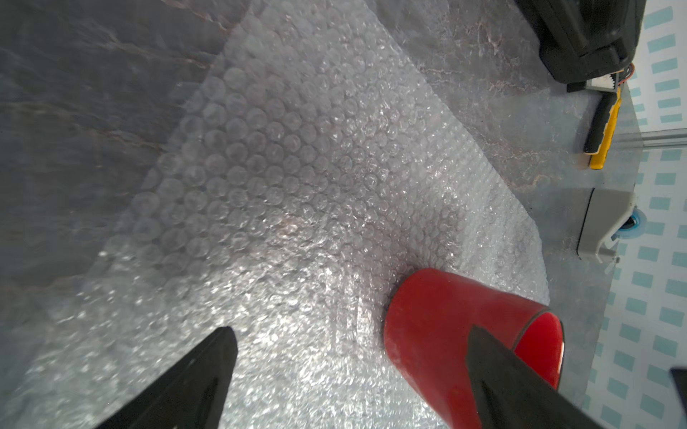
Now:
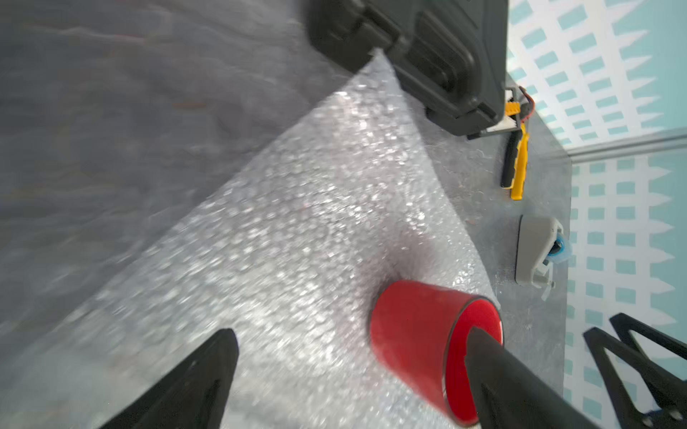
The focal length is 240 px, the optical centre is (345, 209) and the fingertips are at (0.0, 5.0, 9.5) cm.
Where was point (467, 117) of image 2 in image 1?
[593, 56]
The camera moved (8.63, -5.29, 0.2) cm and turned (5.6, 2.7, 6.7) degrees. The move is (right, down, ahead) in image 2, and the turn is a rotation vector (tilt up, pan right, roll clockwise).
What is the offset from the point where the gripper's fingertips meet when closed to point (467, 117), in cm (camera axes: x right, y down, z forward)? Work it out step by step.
In image 1: (593, 56)
Lens distortion: small
Corrected for the turn = (593, 56) rotated by (-5.6, -2.7, -6.7) degrees = (542, 69)
Parallax in x = 542 - 467 = 75 px
Pixels from centre = 542 - 345 = 197 px
Depth = (focal length * move right - pixels from centre * move ahead) / parallax = (240 * 8.63 - 197 * 0.2) / 75 = (2071.2 - 39.4) / 75 = 2031.8 / 75 = 27.1 cm
Right of the camera ≈ 13.8 cm
Down from the camera ≈ -9.7 cm
From the fingertips = (right, down, depth) - fingertips = (13.8, -9.7, 27.1) - (0.0, 5.0, 9.5) = (13.8, -14.7, 17.6) cm
Between the fingers? no
